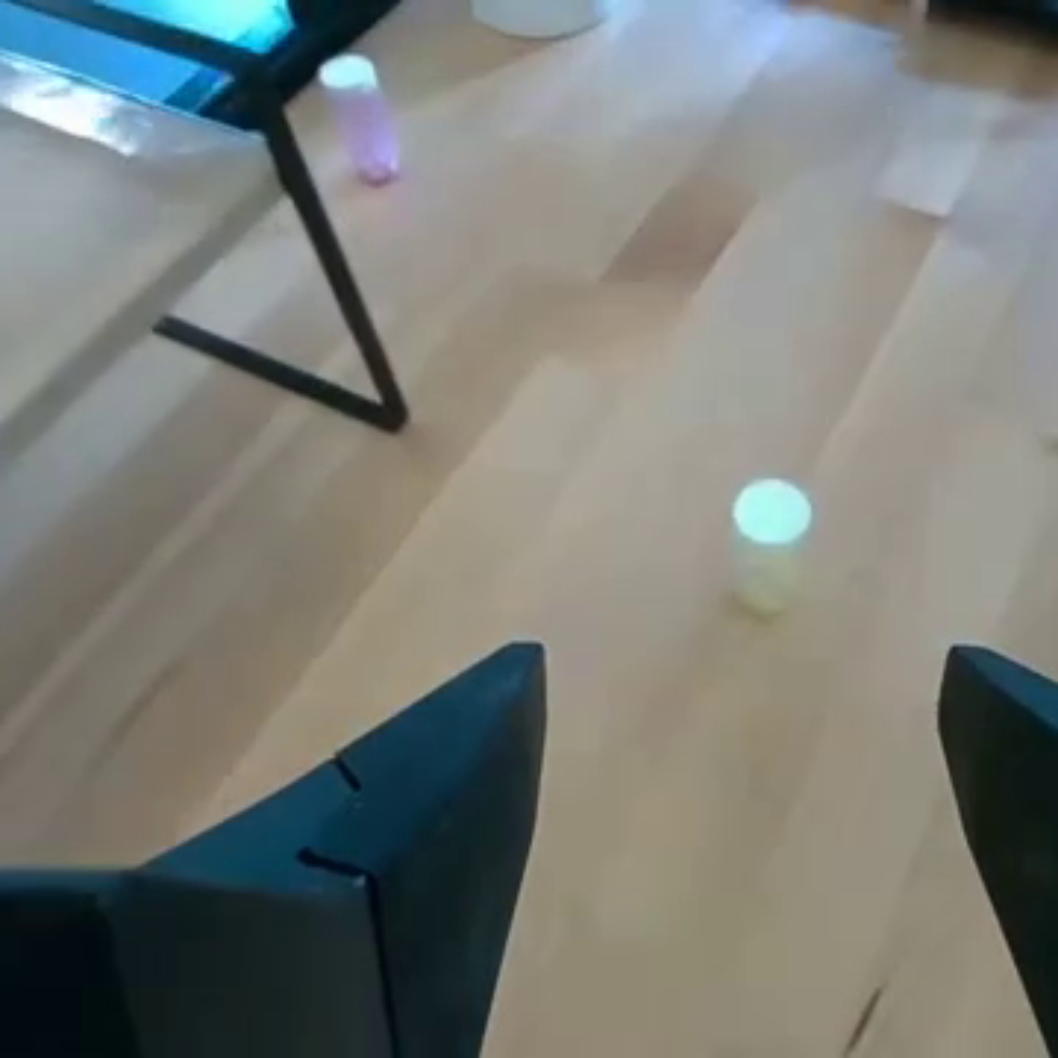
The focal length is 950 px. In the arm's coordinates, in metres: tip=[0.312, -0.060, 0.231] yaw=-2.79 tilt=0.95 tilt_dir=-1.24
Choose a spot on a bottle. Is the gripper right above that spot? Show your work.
Bottle: pixel (768, 545)
Where the gripper would land: (674, 1012)
Gap right in the picture ≈ 0.032 m
Gap up in the picture ≈ 0.140 m
Picture right, in the arm's axes = (cos(yaw), sin(yaw)) = (cos(-2.79), sin(-2.79)) = (-0.939, -0.344)
Picture up, in the arm's axes = (-sin(yaw), cos(yaw)) = (0.344, -0.939)
Move = gap right · picture right + gap up · picture up = 0.032 · (-0.939, -0.344) + 0.140 · (0.344, -0.939) = (0.018, -0.142) m
New position = tip + move = (0.312, -0.060) + (0.018, -0.142) = (0.330, -0.202) m
Length of the move = √(0.018² + (-0.142)²) = 0.143 m
Lined up (within 0.02 m)? 0.143 ≥ 0.02, so no
